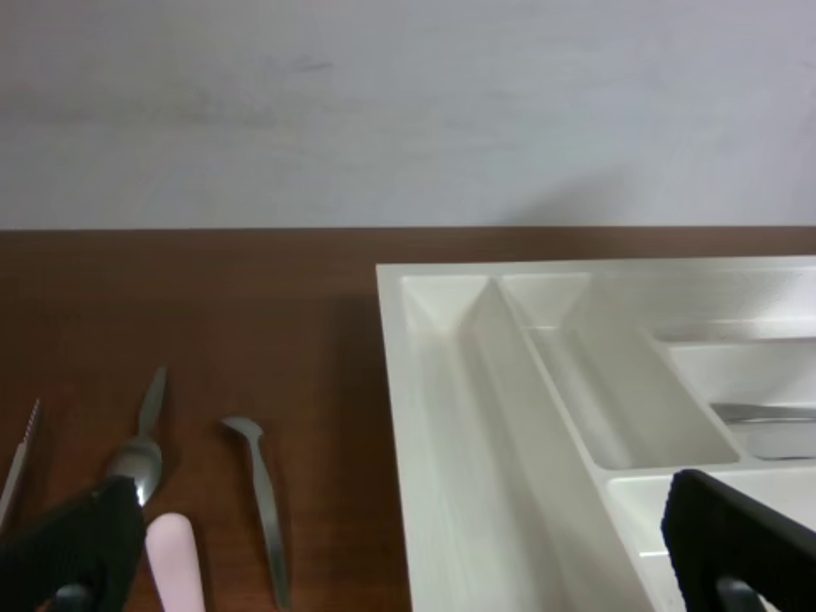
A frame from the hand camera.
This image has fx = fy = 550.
Q1. Give the distance from the end effector fingertips to the spoon seen at (140, 461). In centimetres, please.
A1. 26 cm away.

